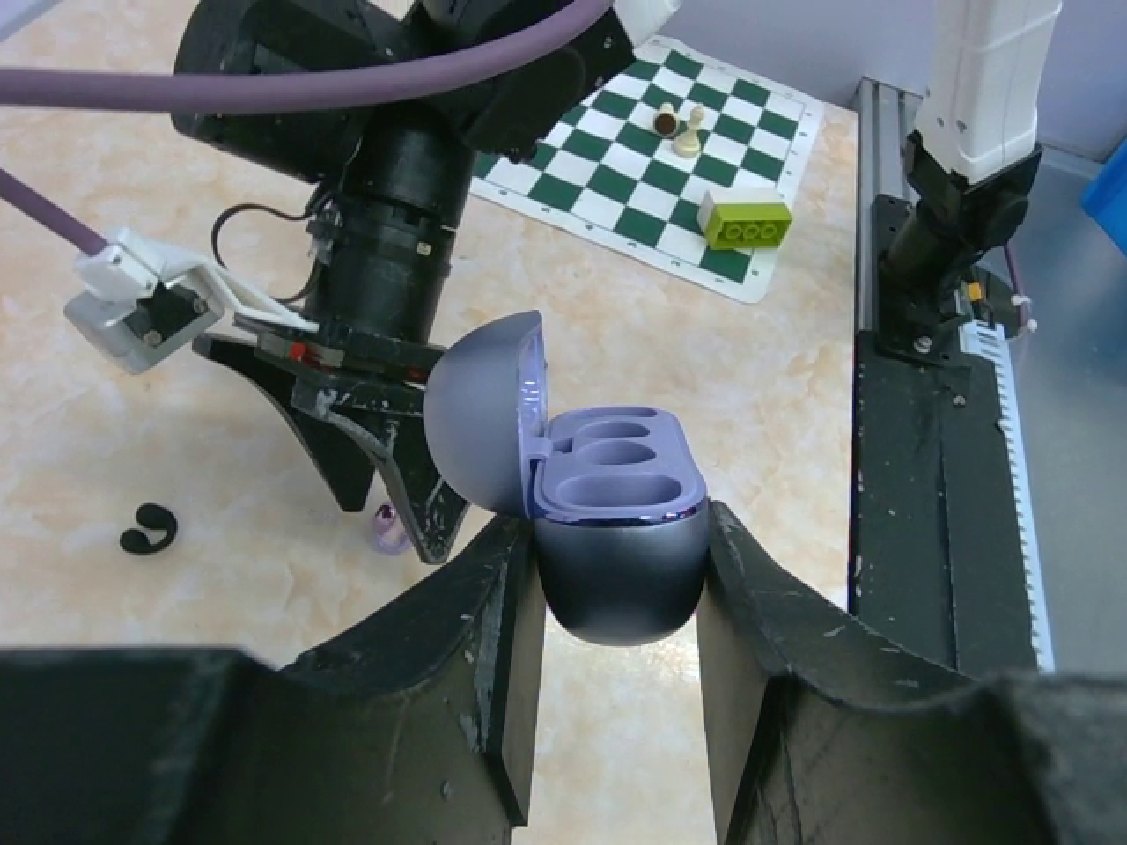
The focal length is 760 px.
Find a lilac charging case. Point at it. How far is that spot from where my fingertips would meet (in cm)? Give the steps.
Where the fingertips would meet: at (618, 521), depth ≈ 14.9 cm
Lilac charging case: at (587, 470), depth ≈ 11.6 cm
Forward = object depth − fingertip depth = 11.6 − 14.9 = -3.3 cm
Right of the fingertips ≈ -0.5 cm
Down from the fingertips ≈ -1.2 cm
Straight-line distance = √(forward² + right² + down²) = √((-3.3)² + (-0.5)² + (-1.2)²) = 3.5 cm
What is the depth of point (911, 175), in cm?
56.1
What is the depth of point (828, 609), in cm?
9.1
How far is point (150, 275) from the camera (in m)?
0.257
